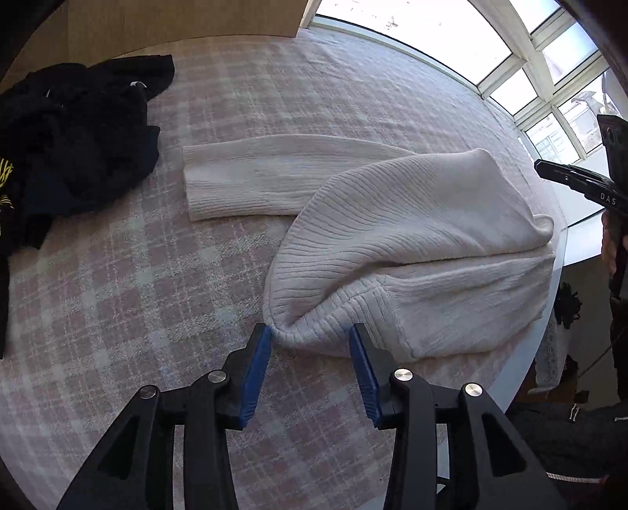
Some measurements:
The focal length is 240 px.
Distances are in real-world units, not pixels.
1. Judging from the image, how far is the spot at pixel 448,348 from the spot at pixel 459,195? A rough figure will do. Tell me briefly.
Roughly 15 cm in a straight line.
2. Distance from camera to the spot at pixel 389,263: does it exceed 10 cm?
yes
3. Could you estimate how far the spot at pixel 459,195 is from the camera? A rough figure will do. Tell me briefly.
About 20 cm from the camera.
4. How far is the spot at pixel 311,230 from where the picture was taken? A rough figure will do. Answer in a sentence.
It's 16 cm away.
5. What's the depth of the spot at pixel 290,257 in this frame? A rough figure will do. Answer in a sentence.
The depth is 16 cm.
